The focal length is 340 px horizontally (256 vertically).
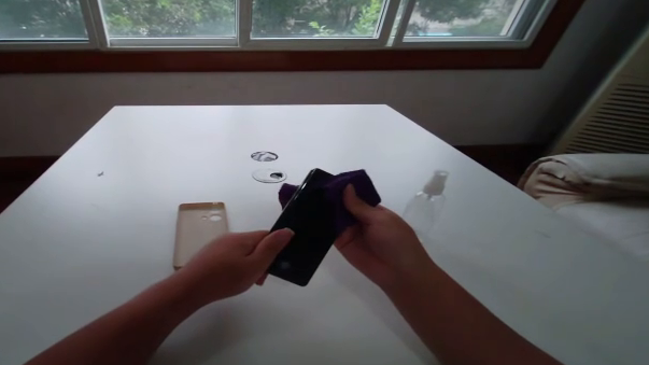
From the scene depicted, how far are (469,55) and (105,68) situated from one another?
1946mm

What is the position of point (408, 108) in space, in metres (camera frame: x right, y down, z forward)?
(0.482, -0.604, 2.259)

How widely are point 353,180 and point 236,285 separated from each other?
197 millimetres

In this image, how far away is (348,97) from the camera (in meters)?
2.025

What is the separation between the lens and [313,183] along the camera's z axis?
390 millimetres

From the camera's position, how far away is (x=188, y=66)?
5.289 ft

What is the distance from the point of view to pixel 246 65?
168.2 cm

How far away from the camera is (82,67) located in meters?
1.452

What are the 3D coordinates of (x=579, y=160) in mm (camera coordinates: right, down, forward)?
(915, -115, 1571)

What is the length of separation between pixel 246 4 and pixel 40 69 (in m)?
1.140

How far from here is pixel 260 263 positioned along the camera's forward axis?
0.341 metres

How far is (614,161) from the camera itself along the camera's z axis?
154.6 centimetres

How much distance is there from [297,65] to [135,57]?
0.823 m

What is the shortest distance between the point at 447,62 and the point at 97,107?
2.005 meters

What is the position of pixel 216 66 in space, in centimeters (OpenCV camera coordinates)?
(-55.5, -80.3, 164.9)

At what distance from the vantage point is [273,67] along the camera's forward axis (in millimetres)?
1749

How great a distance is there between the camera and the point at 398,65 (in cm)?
195.0
